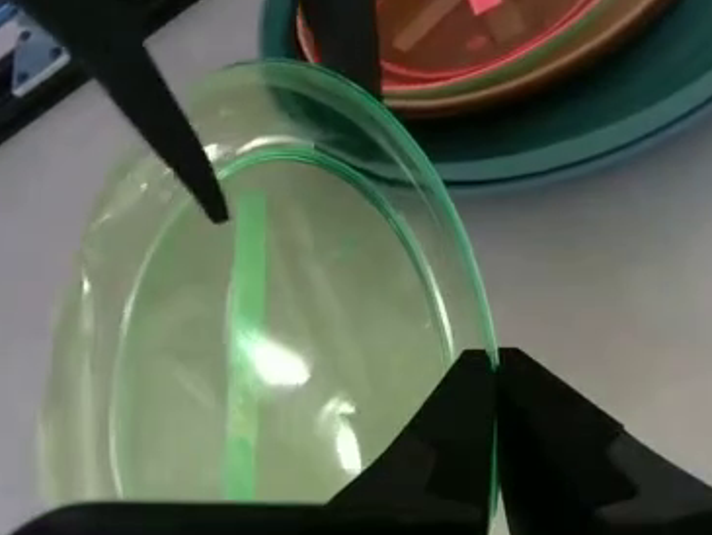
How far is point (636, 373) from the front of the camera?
0.192m

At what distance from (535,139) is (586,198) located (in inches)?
1.21

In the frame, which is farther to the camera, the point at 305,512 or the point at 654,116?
the point at 654,116

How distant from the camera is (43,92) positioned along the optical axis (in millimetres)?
451

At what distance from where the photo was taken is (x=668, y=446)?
17.8 cm

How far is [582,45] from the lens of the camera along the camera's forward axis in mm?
215

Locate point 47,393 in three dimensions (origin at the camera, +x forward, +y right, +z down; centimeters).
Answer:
(32.0, -14.6, 6.0)

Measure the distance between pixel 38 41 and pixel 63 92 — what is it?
0.052 metres

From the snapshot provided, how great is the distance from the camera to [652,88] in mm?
204

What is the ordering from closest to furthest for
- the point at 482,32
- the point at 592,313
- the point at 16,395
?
the point at 592,313
the point at 482,32
the point at 16,395

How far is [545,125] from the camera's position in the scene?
0.221 meters

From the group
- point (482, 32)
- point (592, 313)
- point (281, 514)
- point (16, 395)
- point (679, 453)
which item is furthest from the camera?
point (16, 395)

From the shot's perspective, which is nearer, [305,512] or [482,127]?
[305,512]

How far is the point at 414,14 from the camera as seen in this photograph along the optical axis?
274mm

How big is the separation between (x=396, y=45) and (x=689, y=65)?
12.0 centimetres

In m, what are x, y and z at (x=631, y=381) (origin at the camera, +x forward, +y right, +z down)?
(0.191, 0.087, 0.036)

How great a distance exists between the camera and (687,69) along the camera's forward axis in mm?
200

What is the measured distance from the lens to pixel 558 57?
0.219 meters

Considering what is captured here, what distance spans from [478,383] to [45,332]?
0.322 m

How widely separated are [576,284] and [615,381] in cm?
3.8

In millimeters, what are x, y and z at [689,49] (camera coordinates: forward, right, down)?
(206, 115, -75)

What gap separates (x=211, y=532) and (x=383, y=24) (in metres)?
0.273

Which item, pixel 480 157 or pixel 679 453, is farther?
pixel 480 157
